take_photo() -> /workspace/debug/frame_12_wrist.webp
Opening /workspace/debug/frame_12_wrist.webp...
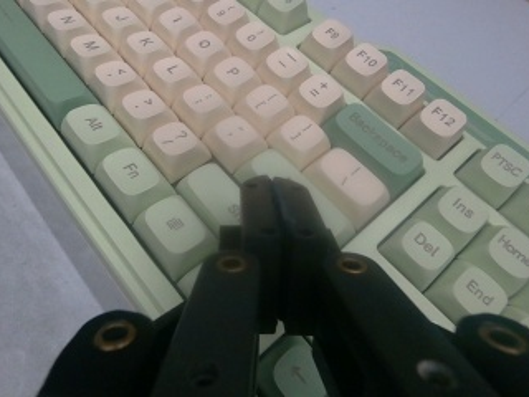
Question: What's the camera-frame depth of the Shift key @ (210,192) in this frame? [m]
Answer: 0.110 m

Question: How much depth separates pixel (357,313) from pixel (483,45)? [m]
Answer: 0.185 m

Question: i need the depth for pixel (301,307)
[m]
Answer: 0.077 m

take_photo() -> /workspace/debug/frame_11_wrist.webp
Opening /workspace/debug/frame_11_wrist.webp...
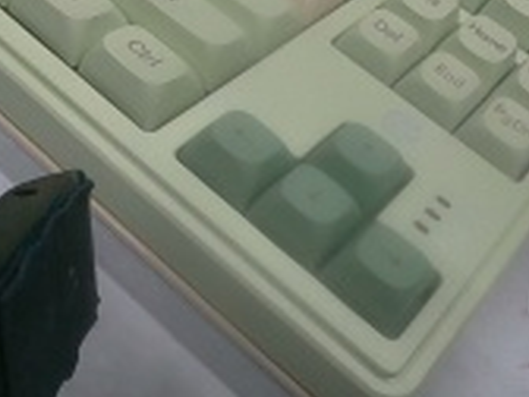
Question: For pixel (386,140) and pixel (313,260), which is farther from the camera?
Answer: pixel (386,140)

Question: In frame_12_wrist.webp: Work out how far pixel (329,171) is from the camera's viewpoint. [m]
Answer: 0.122 m

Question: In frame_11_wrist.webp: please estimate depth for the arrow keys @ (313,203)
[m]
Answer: 0.133 m

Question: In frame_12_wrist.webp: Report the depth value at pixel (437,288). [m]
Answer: 0.112 m

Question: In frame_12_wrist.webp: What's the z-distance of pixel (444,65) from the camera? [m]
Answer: 0.225 m

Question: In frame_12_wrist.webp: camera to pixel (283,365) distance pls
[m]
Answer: 0.083 m

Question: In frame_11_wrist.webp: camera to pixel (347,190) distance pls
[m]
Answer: 0.142 m

